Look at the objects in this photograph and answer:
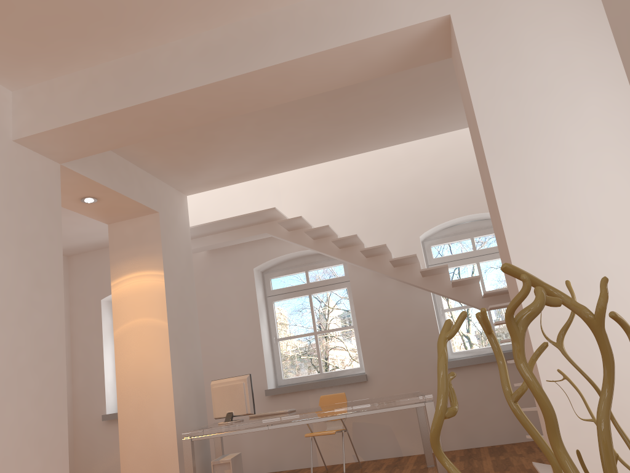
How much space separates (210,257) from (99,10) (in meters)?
4.67

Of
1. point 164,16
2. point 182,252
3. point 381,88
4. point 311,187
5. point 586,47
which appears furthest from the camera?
point 311,187

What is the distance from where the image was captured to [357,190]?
7377 mm

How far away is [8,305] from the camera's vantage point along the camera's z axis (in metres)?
3.61

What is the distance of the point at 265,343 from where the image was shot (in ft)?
24.2

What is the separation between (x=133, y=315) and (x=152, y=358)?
0.51 meters

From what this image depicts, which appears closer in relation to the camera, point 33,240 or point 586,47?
point 586,47

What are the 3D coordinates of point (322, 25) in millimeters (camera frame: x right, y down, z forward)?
(49, -1350, 3496)

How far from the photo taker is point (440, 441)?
183 inches

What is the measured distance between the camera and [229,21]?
366 cm

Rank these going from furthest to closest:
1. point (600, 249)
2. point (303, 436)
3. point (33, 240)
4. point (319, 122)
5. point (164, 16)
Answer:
point (303, 436) → point (319, 122) → point (33, 240) → point (164, 16) → point (600, 249)

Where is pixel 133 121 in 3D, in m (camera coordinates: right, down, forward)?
(-1.31, -0.83, 3.95)

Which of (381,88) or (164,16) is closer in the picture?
(164,16)

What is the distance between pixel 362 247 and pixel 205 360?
2727 mm

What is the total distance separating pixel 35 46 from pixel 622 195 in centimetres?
368

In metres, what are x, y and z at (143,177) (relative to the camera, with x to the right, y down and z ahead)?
(-1.79, -0.62, 5.71)

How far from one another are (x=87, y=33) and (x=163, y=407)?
351cm

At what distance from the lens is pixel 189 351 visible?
19.3ft

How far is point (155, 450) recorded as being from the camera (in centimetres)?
530

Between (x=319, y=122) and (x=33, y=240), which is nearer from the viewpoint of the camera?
(x=33, y=240)

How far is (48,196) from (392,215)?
4279 mm

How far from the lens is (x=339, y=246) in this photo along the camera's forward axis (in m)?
6.42

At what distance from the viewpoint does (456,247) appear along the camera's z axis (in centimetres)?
895
